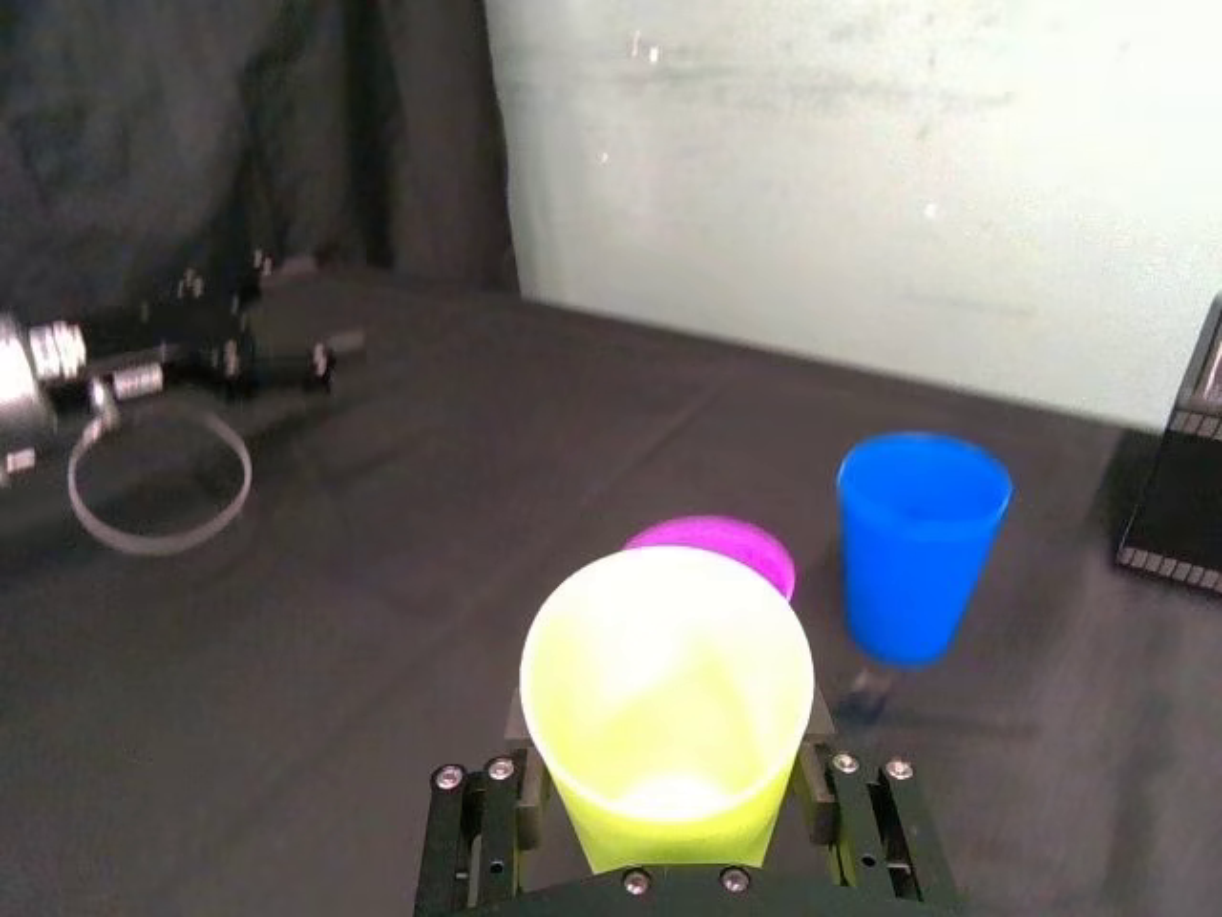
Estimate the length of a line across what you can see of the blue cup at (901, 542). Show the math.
Actual size: about 5.5 cm
Opposite edges: (842, 518), (978, 574)
Apparent size = sqrt((978 - 842)^2 + (574 - 518)^2) = 147 px
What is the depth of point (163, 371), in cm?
38.4
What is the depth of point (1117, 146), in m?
0.602
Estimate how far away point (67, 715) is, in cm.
34.1
